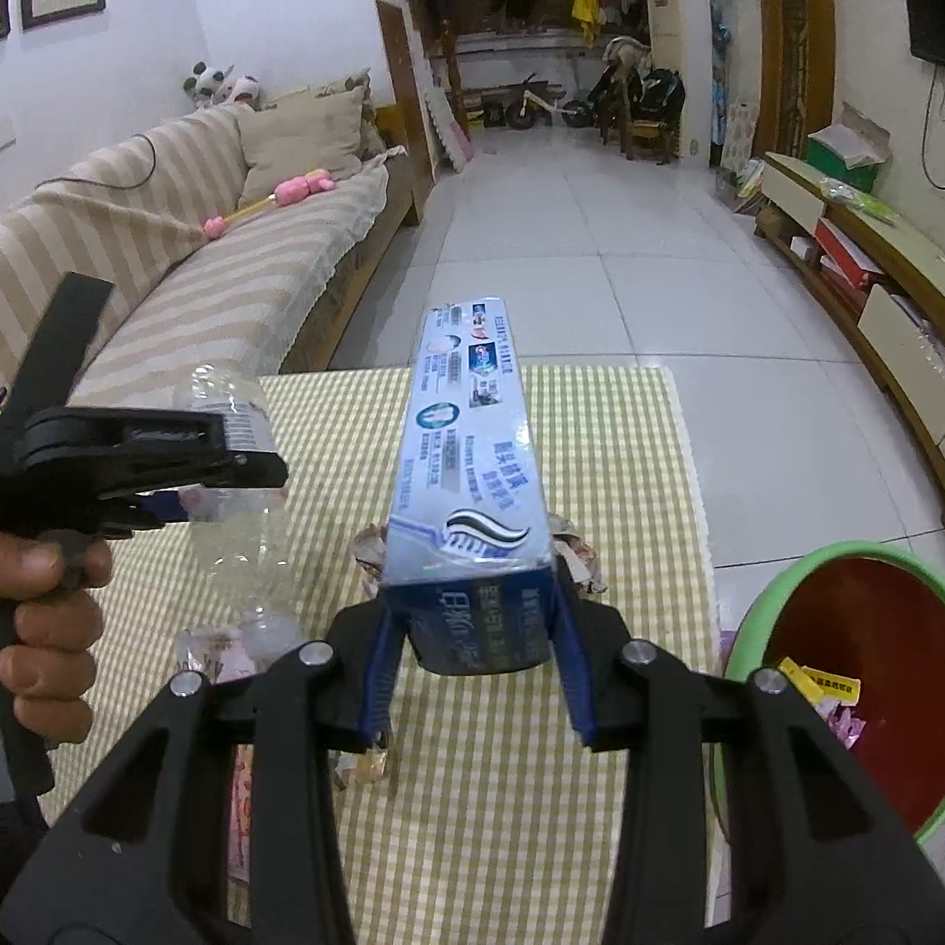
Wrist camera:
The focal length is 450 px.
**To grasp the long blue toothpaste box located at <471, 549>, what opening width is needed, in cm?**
About 3.5 cm.

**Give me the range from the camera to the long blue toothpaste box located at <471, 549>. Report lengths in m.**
0.091 m or so.

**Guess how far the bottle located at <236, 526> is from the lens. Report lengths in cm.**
Approximately 18.5 cm.

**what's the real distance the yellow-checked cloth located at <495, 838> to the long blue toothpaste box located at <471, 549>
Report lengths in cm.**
My estimate is 20.1 cm.

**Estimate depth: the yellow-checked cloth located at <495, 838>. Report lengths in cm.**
Roughly 17.3 cm.

